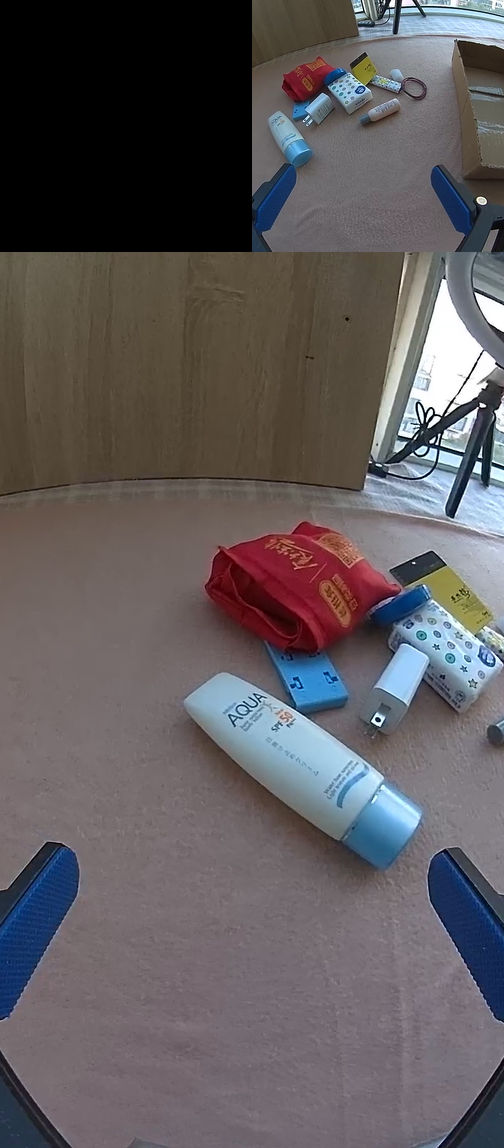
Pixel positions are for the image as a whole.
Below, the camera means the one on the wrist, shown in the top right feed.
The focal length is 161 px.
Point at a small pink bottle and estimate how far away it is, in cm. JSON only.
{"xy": [379, 112], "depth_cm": 25.9}
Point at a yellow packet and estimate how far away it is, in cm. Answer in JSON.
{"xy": [364, 67], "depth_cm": 33.4}
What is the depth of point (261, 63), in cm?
53.1
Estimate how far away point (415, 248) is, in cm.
15.0
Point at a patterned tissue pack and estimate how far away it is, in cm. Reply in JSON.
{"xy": [350, 92], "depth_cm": 28.1}
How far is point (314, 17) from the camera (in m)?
0.416
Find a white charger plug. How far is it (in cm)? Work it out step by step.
Position in the image: (320, 109)
Edges: (305, 123), (330, 98)
Apparent span = √((330 - 305)² + (123 - 98)²) = 35 px
Actual span ≈ 6.3 cm
Distance from the camera = focal length × actual span / apparent span = 161 × 6.3 / 35 = 29.0 cm
